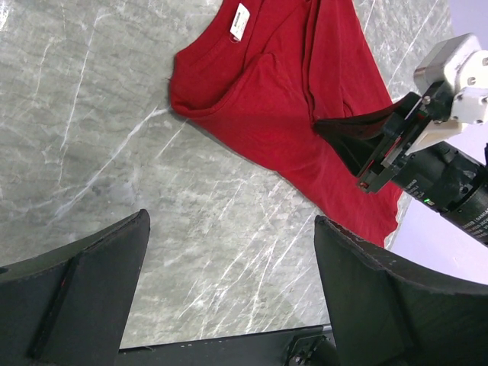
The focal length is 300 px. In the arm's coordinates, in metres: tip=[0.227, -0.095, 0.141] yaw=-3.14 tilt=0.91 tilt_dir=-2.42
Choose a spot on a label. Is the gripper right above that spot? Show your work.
Label: at (242, 14)
Where the gripper would land: (121, 166)
Offset right in the image: about 0.116 m
Offset up in the image: about 0.122 m
Image right, in the arm's axes = (cos(yaw), sin(yaw)) = (cos(-3.14), sin(-3.14)) = (-1.000, -0.002)
Image up, in the arm's axes = (-sin(yaw), cos(yaw)) = (0.002, -1.000)
Move = offset right * image right + offset up * image up = 0.116 * (-1.000, -0.002) + 0.122 * (0.002, -1.000) = (-0.116, -0.122) m
Goal = tip + move = (0.227, -0.095) + (-0.116, -0.122) = (0.111, -0.217) m
Distance to move = sqrt((-0.116)^2 + (-0.122)^2) = 0.168 m
Lined up (within 0.02 m)? 0.168 >= 0.02, so no
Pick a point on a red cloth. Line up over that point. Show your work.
Red cloth: at (300, 68)
Where the gripper would land: (121, 166)
Offset right in the image: about 0.203 m
Offset up in the image: about 0.081 m
Image right, in the arm's axes = (cos(yaw), sin(yaw)) = (cos(-3.14), sin(-3.14)) = (-1.000, -0.002)
Image up, in the arm's axes = (-sin(yaw), cos(yaw)) = (0.002, -1.000)
Move = offset right * image right + offset up * image up = 0.203 * (-1.000, -0.002) + 0.081 * (0.002, -1.000) = (-0.203, -0.081) m
Goal = tip + move = (0.227, -0.095) + (-0.203, -0.081) = (0.024, -0.176) m
Distance to move = sqrt((-0.203)^2 + (-0.081)^2) = 0.219 m
Lined up before the move (within 0.02 m)? 0.219 >= 0.02, so no
